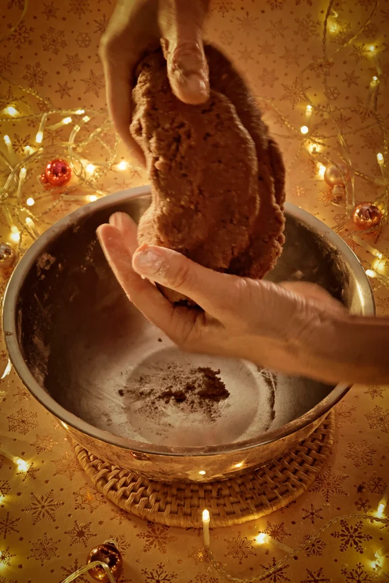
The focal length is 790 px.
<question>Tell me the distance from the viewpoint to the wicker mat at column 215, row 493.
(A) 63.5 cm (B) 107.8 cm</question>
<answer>A</answer>
